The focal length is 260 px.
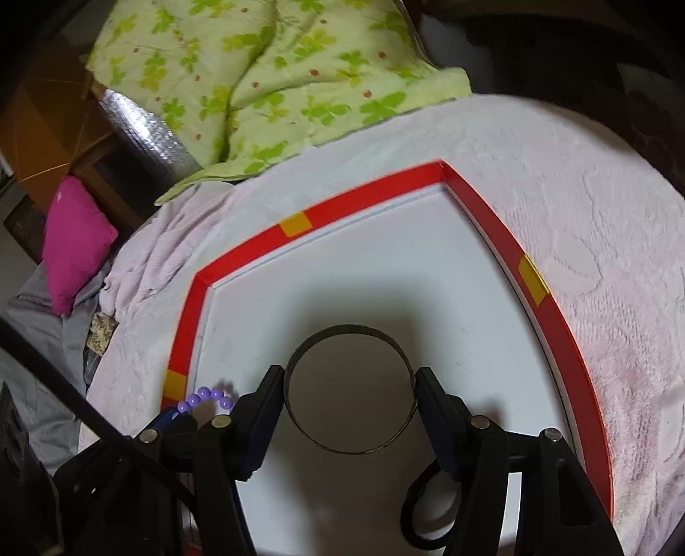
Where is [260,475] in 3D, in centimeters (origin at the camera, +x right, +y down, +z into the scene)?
(-5.3, 10.7, 12.9)

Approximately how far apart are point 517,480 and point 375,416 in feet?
0.262

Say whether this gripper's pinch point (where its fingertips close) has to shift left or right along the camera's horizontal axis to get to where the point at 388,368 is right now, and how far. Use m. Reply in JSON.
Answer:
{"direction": "right", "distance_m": 0.018}

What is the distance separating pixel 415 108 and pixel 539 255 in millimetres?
374

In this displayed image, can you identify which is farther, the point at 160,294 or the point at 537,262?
the point at 160,294

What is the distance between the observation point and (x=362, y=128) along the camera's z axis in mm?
386

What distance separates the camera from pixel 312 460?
0.124m

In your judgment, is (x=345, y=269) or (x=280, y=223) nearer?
(x=345, y=269)

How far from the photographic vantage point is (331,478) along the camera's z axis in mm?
115

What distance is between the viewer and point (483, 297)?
5.40 inches

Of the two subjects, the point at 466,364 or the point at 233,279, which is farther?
the point at 233,279

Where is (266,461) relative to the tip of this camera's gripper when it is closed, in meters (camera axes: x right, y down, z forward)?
(-0.050, 0.061, 0.004)

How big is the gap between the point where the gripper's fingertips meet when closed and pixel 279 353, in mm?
65

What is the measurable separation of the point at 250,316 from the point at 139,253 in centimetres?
43.7

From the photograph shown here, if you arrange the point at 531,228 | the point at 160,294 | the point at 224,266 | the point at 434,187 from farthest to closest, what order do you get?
the point at 160,294 → the point at 224,266 → the point at 434,187 → the point at 531,228

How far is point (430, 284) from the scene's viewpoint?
15.5cm

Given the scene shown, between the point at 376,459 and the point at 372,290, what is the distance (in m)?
0.103

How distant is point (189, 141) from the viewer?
0.559 m

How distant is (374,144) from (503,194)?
0.703 feet

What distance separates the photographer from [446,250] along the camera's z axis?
164mm

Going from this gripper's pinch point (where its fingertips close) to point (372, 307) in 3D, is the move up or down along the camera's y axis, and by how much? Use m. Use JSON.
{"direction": "up", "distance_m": 0.033}

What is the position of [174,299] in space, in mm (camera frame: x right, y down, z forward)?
(-259, -3, 332)

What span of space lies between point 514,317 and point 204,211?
492 mm

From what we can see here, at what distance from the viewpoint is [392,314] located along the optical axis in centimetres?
15.5

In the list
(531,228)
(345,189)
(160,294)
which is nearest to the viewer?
(531,228)

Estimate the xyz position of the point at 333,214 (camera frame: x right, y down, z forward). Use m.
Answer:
(-0.012, -0.074, 0.216)

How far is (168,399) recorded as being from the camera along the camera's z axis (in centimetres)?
16.8
